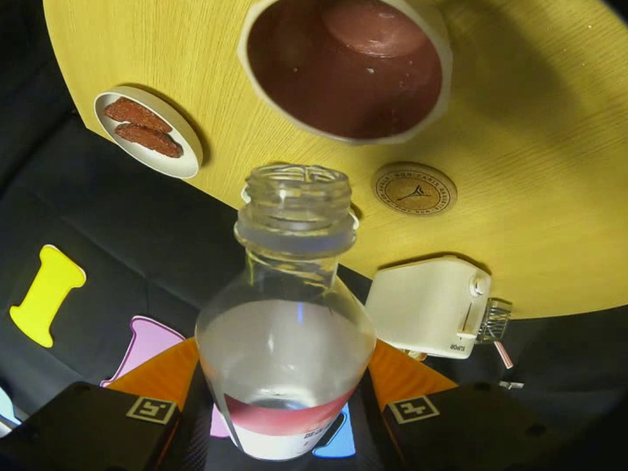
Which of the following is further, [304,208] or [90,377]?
[90,377]

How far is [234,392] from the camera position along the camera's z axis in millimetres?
83

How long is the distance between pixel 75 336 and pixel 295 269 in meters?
0.773

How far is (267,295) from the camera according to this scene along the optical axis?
8.8 centimetres

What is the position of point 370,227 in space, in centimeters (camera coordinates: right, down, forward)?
(8.5, -1.4, 42.8)

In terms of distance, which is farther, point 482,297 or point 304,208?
point 482,297

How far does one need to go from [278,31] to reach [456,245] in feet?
1.270

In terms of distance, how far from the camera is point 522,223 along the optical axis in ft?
0.917

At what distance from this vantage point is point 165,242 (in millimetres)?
620

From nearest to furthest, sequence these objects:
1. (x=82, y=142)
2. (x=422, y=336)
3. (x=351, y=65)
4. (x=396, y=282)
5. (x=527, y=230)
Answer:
1. (x=351, y=65)
2. (x=527, y=230)
3. (x=422, y=336)
4. (x=396, y=282)
5. (x=82, y=142)

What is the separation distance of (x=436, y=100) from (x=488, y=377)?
113.7 centimetres

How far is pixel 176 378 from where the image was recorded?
3.52 inches

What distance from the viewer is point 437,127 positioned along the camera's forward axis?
21.1cm

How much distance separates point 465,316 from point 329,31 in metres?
0.393

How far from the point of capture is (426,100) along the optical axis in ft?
0.342

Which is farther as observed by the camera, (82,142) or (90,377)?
(82,142)

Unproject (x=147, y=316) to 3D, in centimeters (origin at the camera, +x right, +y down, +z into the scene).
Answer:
(-38.1, 22.6, 56.9)

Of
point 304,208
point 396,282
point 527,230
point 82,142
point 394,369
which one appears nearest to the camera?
point 304,208

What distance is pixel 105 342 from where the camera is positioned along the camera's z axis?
52.2 centimetres

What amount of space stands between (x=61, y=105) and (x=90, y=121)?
0.404 metres

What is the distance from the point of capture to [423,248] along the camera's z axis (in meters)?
0.428

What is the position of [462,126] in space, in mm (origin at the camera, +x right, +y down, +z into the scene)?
(125, -99, 199)

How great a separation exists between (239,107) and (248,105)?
1.5 centimetres
